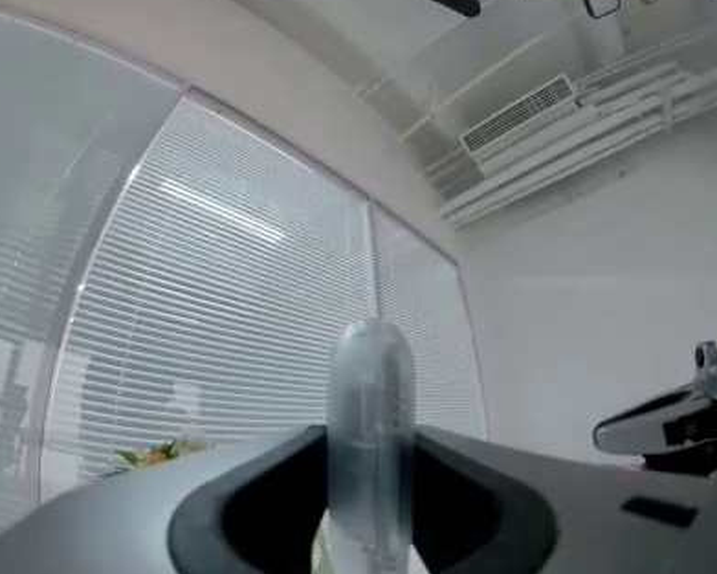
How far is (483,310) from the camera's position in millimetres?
2016

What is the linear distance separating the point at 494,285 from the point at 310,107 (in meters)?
1.744

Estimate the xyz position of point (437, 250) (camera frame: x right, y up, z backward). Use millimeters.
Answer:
(538, 252, -1846)

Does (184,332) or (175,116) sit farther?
(175,116)

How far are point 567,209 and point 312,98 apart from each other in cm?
189.2

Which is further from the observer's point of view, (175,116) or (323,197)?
(323,197)

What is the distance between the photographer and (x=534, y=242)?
6.115 ft

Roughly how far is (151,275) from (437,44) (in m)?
2.083

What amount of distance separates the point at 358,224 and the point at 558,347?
1.533m

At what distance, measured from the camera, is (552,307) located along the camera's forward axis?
167.9 cm

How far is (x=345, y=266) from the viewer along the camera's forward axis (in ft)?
3.755

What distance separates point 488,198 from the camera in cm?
187.3

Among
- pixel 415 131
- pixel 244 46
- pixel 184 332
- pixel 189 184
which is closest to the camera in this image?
pixel 184 332

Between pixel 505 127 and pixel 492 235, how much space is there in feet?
2.773

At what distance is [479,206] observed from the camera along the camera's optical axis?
1924 mm

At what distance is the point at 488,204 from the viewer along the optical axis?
1.888 m

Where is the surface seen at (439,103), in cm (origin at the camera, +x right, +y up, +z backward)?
(61.2, 139.7, -185.2)

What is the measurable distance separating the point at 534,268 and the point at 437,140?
1283 mm

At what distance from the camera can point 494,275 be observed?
2025mm

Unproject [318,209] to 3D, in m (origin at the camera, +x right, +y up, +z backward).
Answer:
(-0.170, 0.327, -1.141)

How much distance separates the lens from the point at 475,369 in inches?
68.07

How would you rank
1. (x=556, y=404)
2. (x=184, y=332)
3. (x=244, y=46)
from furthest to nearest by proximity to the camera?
(x=556, y=404) → (x=244, y=46) → (x=184, y=332)

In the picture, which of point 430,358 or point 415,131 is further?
point 415,131
